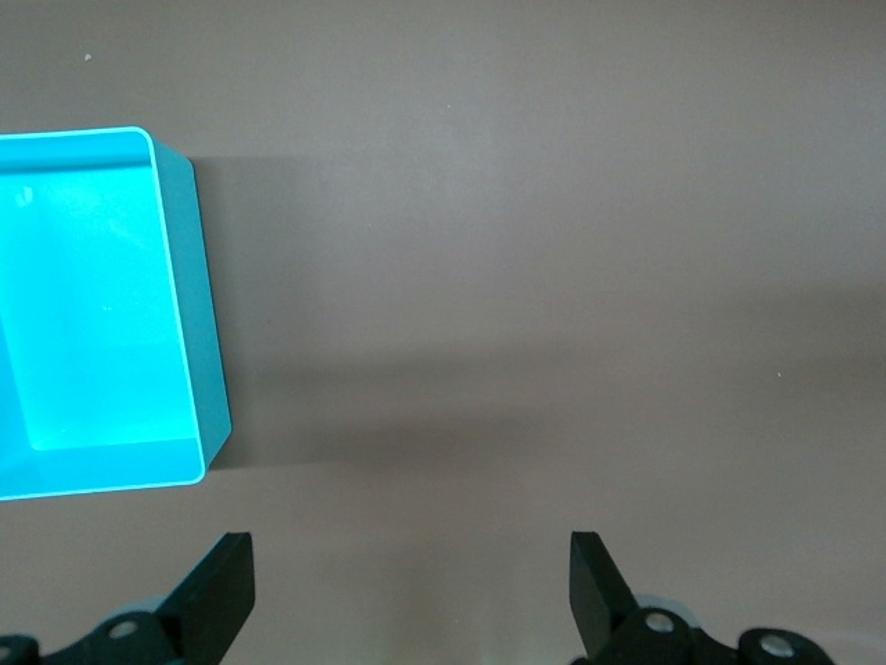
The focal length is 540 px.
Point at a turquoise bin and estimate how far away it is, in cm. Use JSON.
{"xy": [115, 398], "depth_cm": 58.9}
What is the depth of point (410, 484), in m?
0.62
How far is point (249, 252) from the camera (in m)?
0.56
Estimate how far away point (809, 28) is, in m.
0.54
